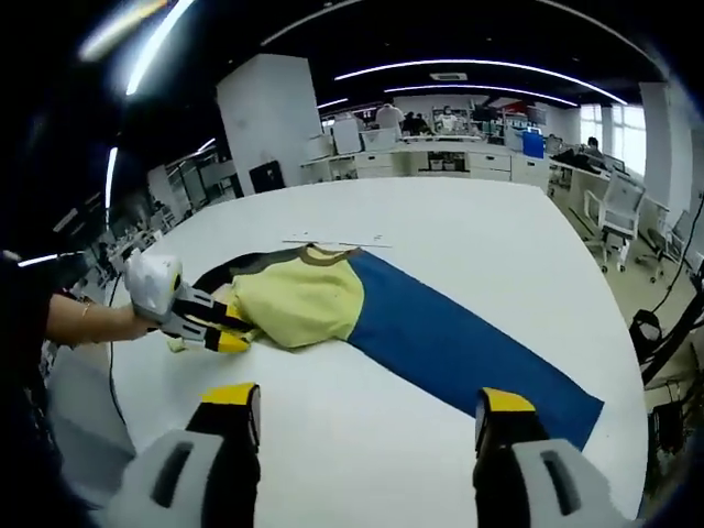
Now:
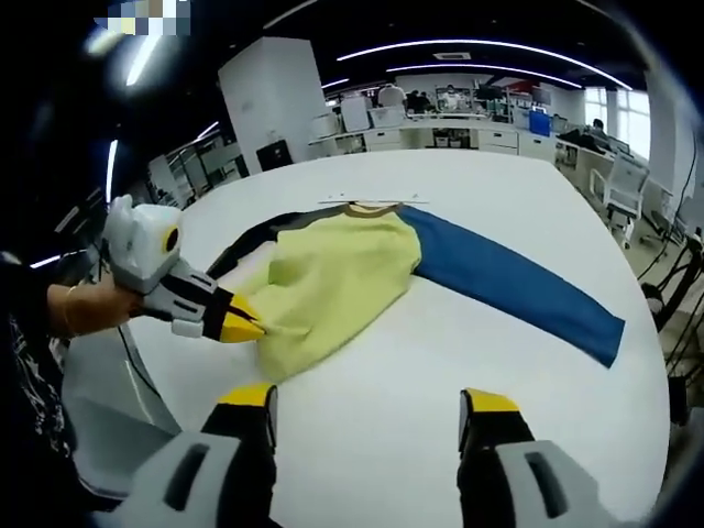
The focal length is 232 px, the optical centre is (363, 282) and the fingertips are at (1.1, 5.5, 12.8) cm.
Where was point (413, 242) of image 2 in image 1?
[356, 299]
